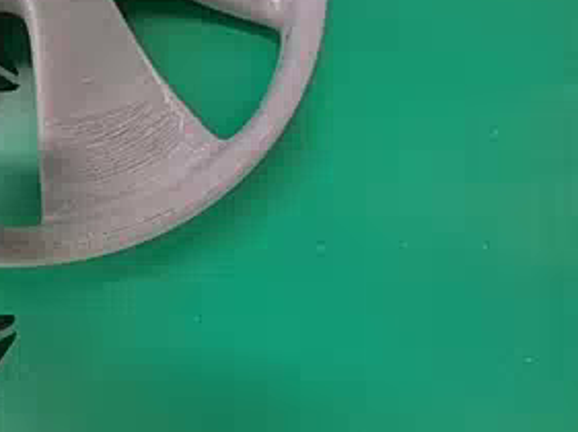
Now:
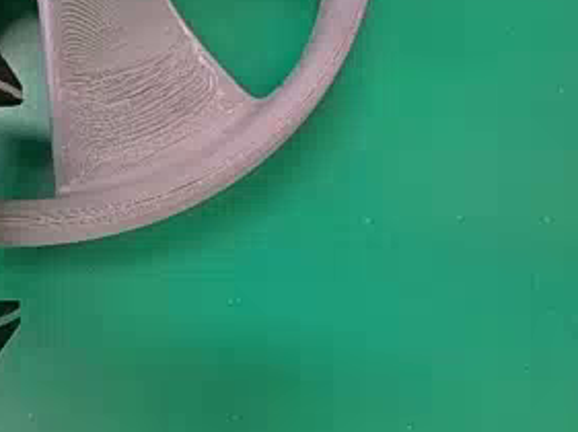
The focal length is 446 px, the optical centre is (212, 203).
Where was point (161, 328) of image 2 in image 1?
[134, 341]
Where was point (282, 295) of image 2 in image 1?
[244, 312]
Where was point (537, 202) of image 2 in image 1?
[476, 231]
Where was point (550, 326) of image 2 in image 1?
[488, 342]
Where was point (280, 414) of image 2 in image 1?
[241, 421]
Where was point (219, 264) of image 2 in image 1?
[187, 284]
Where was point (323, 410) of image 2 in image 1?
[281, 418]
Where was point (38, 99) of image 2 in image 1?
[29, 139]
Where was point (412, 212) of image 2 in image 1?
[362, 239]
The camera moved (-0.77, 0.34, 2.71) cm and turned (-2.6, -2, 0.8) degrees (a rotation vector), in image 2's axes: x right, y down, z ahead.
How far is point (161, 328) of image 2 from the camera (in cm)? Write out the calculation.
In image 1: (134, 341)
Lens distortion: small
Without the rotation = (134, 341) rotated by (2.6, 2, -0.8) degrees = (153, 319)
Shift in y = 319 - 328 = -9 px, too small to triangulate
Depth ≈ 20.7 cm
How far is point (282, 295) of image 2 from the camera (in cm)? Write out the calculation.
In image 1: (244, 312)
Lens distortion: small
Without the rotation = (244, 312) rotated by (2.6, 2, -0.8) degrees = (261, 291)
Shift in x = 261 - 282 = -21 px
Pixels from centre = 261 - 212 = 49 px
Depth = (focal length · move right - pixels from centre · move ahead) / shift = (446 · (-0.77) - 49 · 2.71) / (-21) = (-343.42 - 132.79) / (-21) = -476.21 / (-21) = 22.7 cm
